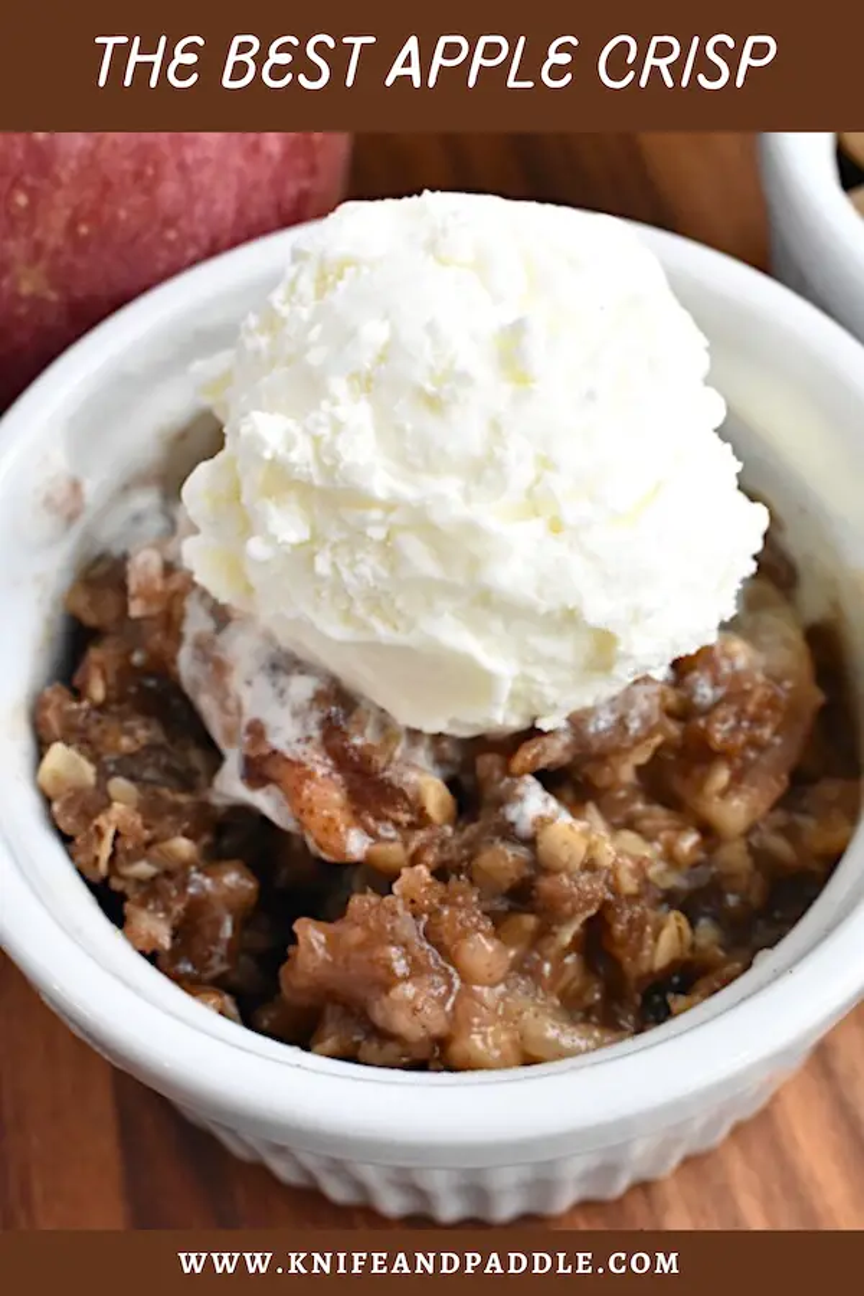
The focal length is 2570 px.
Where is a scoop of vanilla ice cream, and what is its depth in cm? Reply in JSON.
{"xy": [473, 465], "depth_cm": 24.4}
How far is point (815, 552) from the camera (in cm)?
28.0
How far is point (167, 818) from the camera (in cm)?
26.8
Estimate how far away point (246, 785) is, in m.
0.265
